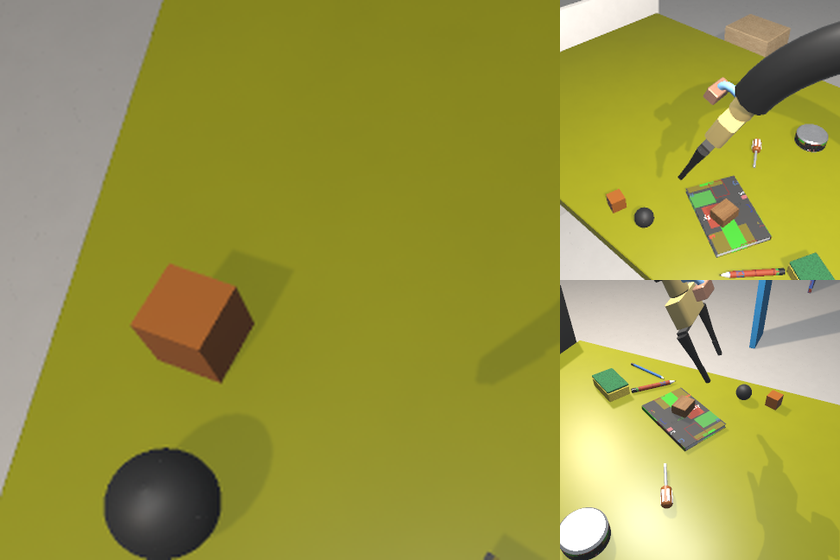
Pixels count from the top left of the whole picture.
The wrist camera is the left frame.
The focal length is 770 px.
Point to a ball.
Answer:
(163, 504)

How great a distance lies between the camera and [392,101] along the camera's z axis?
1.374 feet

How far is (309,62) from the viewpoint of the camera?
44.5 centimetres

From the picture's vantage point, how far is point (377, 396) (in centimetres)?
33.0

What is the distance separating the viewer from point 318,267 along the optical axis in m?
0.372

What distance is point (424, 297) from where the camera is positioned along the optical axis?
352mm
